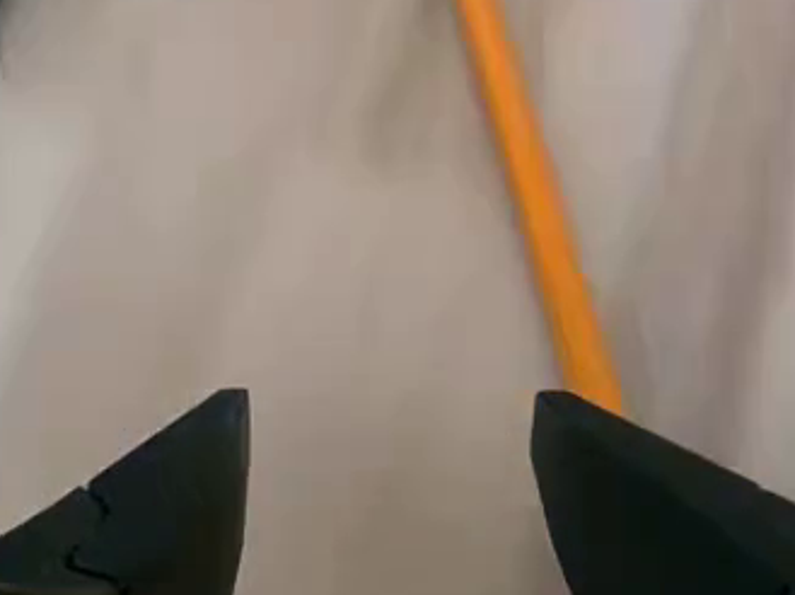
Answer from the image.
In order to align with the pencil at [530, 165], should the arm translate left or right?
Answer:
right
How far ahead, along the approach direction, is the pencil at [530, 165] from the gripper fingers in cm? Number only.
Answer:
4.5
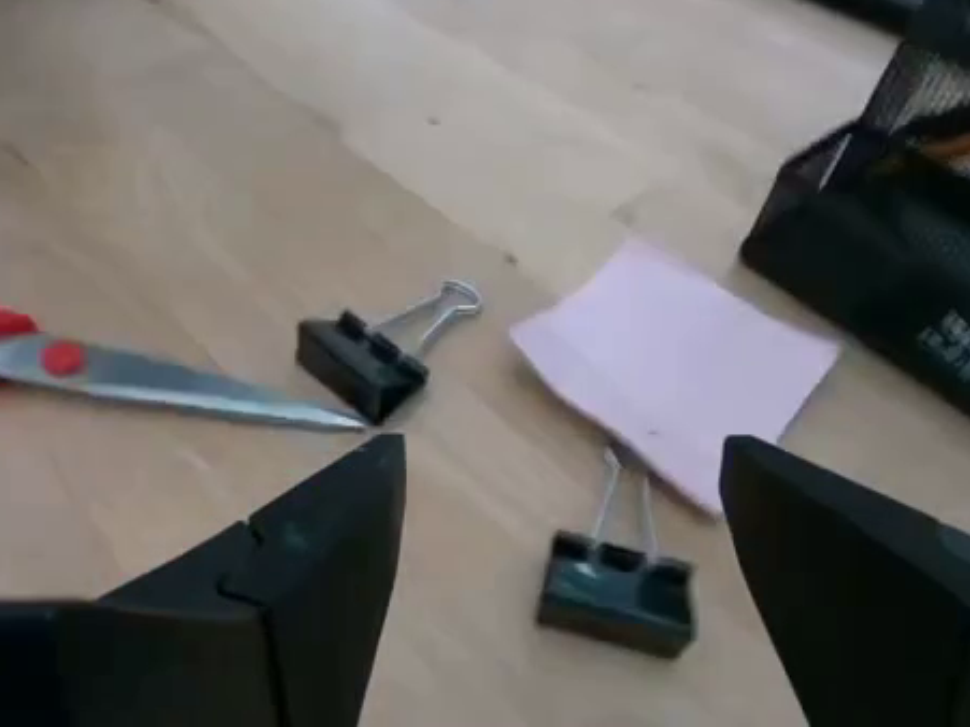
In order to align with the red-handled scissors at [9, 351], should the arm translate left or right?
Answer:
left
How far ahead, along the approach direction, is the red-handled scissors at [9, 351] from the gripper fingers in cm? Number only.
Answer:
7.4
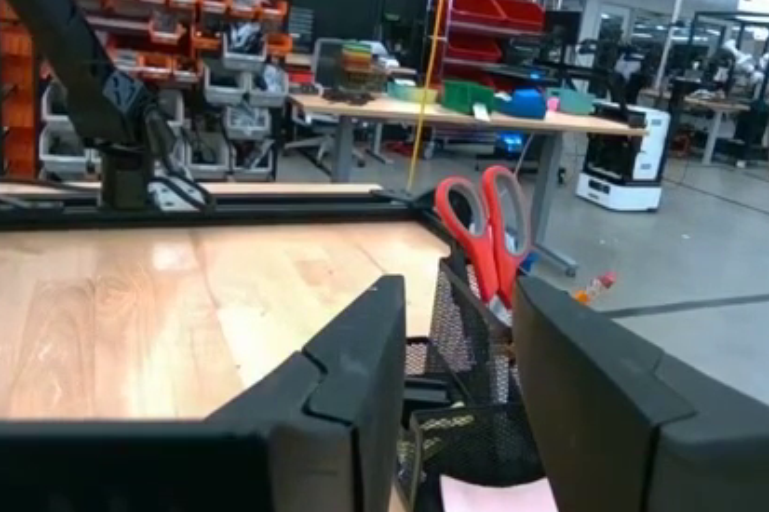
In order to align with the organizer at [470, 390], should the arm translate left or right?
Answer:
right
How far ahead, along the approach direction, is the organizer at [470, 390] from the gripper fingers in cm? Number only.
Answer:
22.7
